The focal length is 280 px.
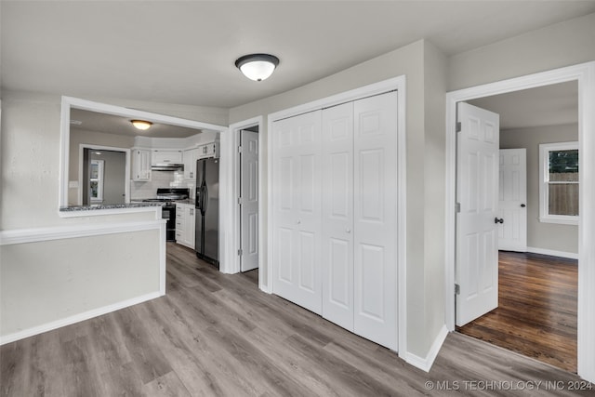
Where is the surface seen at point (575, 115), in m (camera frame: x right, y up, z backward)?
(4.45, 1.33, -4.44)

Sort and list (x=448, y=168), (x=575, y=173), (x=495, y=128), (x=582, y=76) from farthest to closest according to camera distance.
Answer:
(x=575, y=173) > (x=495, y=128) > (x=448, y=168) > (x=582, y=76)

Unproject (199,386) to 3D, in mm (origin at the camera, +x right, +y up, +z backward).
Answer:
(-656, -1255, -1853)

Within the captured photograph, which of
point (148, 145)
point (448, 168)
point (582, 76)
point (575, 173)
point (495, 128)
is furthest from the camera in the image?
point (148, 145)

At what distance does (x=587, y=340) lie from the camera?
1816 millimetres

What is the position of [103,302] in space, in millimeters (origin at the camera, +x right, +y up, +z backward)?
(-2023, -1087, -2893)

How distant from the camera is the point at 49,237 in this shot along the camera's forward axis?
2588 mm

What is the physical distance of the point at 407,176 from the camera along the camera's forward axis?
6.98ft

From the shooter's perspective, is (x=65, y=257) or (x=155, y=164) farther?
(x=155, y=164)

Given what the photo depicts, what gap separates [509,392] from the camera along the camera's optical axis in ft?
5.85

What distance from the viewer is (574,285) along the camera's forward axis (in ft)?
11.7

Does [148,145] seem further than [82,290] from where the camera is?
Yes

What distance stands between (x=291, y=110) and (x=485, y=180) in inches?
82.4

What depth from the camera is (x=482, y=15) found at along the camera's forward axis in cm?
176

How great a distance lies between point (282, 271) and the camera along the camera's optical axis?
3.28 m

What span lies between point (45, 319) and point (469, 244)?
13.0 feet

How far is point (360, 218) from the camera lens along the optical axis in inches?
96.3

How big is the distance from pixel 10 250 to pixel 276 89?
2888mm

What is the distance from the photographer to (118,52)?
83.0 inches

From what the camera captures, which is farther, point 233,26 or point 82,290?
point 82,290

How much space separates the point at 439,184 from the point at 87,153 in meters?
6.67

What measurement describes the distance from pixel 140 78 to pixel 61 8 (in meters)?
1.07

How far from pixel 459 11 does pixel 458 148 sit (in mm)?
1110
